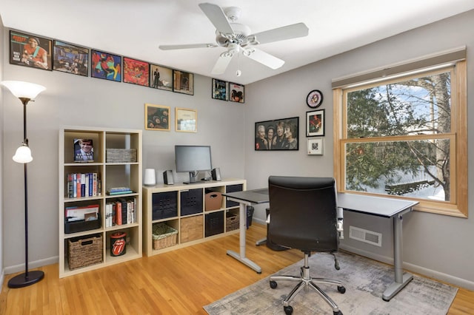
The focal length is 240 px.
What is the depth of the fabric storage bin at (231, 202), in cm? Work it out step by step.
Opposite edges: (234, 184), (234, 206)
Actual size ≈ 34.4 cm
Size in the image = 206 − 184 = 22 px
Depth = focal length × actual size / size in the image = 240 × 34.4 / 22 = 375.3 cm
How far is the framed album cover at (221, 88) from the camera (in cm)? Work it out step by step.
Opposite edges: (220, 80), (220, 100)
Actual size ≈ 34.7 cm
Size in the image = 100 − 80 = 20 px
Depth = focal length × actual size / size in the image = 240 × 34.7 / 20 = 416.4 cm
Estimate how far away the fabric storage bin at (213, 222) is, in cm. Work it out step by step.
Opposite edges: (214, 212), (214, 235)
Actual size ≈ 34.1 cm
Size in the image = 235 − 212 = 23 px
Depth = focal length × actual size / size in the image = 240 × 34.1 / 23 = 355.8 cm
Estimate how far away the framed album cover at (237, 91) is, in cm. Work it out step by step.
Opposite edges: (236, 83), (236, 102)
Actual size ≈ 34.5 cm
Size in the image = 102 − 83 = 19 px
Depth = focal length × actual size / size in the image = 240 × 34.5 / 19 = 435.8 cm
